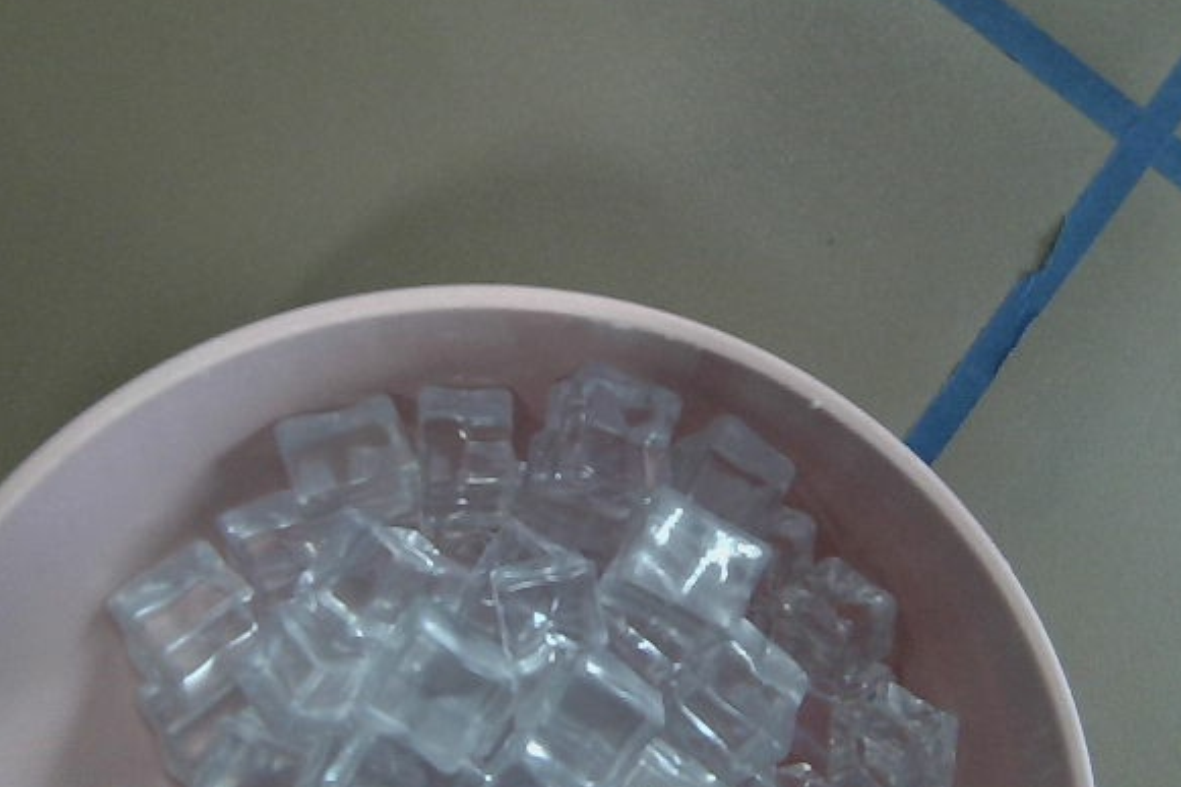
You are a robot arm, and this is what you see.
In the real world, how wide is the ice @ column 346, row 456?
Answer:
Best guess: 2.5 centimeters.
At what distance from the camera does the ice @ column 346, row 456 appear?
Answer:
Somewhere near 19.2 centimeters.
